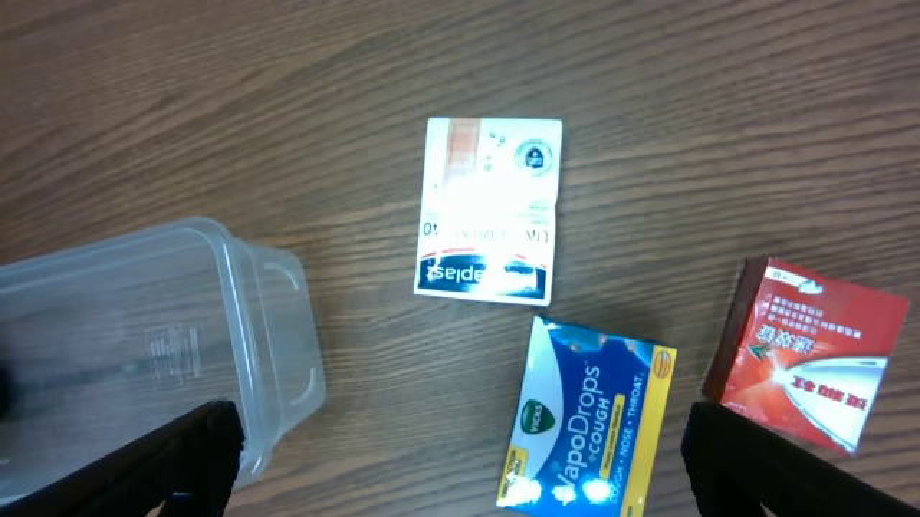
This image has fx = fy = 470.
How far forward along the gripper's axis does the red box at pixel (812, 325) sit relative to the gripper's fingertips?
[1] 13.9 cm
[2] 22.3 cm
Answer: 1
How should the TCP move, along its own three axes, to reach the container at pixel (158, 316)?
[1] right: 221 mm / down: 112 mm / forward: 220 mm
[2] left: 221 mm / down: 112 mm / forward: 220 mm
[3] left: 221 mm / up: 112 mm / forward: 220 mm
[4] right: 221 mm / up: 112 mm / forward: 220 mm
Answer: 2
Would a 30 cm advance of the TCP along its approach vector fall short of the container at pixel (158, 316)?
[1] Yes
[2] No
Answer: 2
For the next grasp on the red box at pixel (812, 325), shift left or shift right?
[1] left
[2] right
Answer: 2
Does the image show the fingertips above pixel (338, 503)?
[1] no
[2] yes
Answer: 2
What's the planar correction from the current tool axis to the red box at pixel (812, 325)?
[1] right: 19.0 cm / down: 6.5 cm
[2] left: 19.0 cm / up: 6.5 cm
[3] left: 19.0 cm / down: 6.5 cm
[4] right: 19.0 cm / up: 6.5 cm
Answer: 1
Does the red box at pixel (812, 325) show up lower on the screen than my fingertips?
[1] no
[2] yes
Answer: 1
